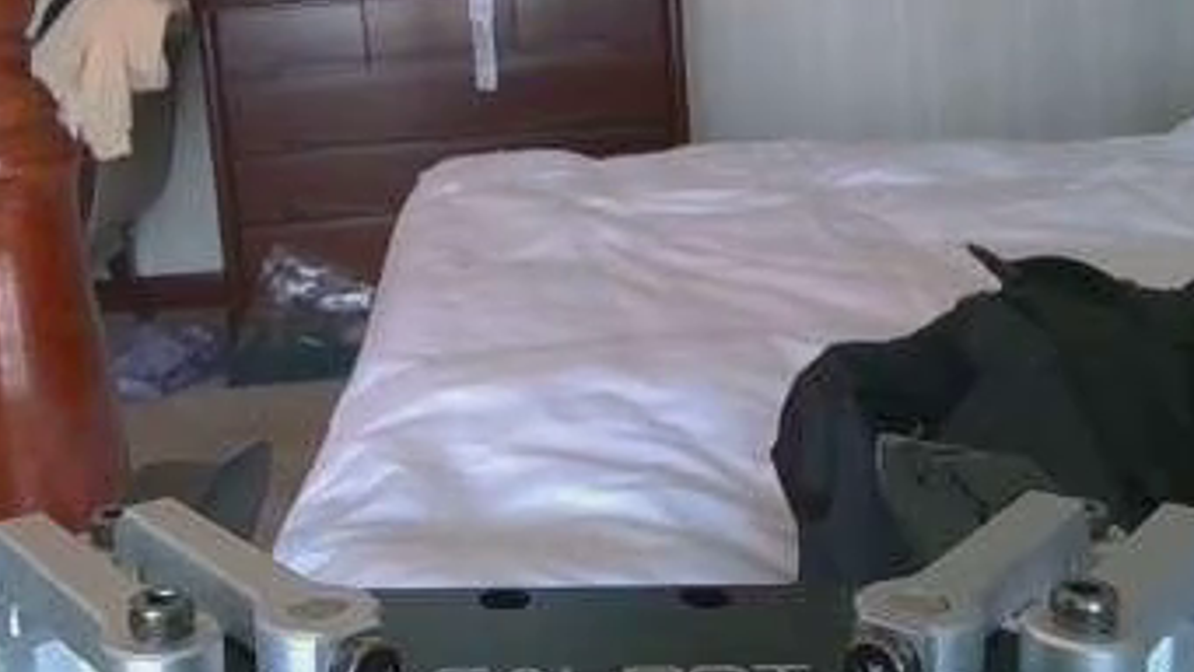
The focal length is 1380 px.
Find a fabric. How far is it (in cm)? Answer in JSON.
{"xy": [103, 54], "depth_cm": 302.3}
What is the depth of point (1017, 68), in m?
3.863
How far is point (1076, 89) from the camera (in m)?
3.873
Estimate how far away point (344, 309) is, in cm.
332.2
